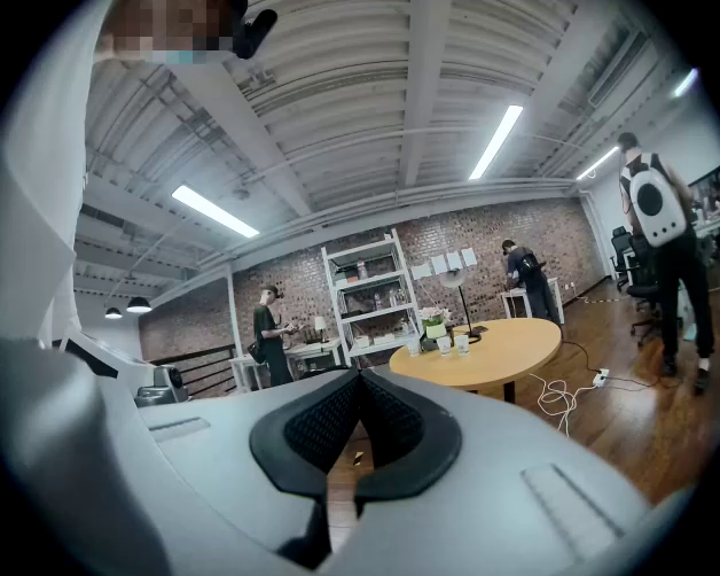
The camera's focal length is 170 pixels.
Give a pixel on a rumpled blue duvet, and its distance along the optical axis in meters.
No rumpled blue duvet in view, so I can't say.
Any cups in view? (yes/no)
yes
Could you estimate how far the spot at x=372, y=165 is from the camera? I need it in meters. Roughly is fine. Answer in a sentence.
It's about 2.1 meters away.
